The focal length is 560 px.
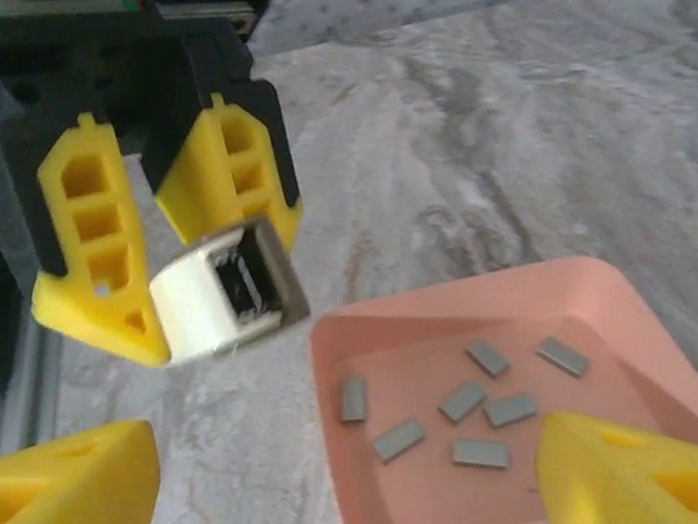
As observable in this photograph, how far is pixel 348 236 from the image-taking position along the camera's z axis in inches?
16.31

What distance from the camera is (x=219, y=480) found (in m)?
0.30

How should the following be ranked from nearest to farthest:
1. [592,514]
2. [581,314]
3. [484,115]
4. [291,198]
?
1. [592,514]
2. [291,198]
3. [581,314]
4. [484,115]

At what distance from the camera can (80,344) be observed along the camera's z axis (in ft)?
1.21

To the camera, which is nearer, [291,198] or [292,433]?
[291,198]

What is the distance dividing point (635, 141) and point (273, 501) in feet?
1.29

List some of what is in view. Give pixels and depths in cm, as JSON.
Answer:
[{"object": "salmon-pink tray", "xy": [625, 295], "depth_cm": 31.2}]

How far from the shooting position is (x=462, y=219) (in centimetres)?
41.6

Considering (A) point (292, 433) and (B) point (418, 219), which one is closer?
(A) point (292, 433)

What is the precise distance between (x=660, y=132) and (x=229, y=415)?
0.41m

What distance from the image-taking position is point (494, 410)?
30.8 centimetres

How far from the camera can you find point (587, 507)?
0.08 m

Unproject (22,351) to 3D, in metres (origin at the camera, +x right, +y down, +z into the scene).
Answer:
(-0.216, 0.059, 0.367)

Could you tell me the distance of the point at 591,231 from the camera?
0.40m

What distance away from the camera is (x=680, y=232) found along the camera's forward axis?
39.1cm

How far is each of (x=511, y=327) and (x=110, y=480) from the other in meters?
0.30

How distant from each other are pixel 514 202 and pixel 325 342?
197mm

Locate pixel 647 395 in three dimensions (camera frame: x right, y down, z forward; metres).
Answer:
(0.161, 0.072, 0.305)
